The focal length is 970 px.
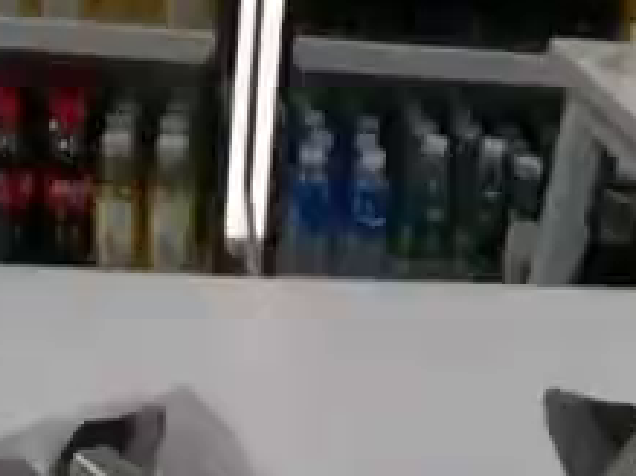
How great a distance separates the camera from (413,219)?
1.31m

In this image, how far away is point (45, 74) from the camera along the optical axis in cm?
134.3

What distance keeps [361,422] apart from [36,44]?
878 mm

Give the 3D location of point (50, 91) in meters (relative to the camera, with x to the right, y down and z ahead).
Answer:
(-0.350, -0.192, 1.265)

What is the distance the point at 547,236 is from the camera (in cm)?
114.6

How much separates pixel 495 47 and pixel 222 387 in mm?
910

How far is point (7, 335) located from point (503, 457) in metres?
0.22

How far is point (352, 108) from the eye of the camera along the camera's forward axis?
1.42 metres

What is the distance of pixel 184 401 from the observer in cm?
39.4

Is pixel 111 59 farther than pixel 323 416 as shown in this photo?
Yes

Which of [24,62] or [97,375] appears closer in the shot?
[97,375]

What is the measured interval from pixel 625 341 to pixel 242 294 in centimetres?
19.2

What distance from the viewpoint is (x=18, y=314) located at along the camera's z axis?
44.0 cm

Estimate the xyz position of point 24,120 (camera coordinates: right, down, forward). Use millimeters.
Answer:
(-373, -150, 1229)

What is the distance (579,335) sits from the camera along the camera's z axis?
478mm

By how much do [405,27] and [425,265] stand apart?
329 mm

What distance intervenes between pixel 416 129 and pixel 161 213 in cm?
36.6

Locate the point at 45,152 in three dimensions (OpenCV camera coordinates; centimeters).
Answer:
(-34.9, -11.0, 123.7)

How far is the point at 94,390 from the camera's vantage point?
396mm

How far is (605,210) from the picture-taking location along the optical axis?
1.33 m
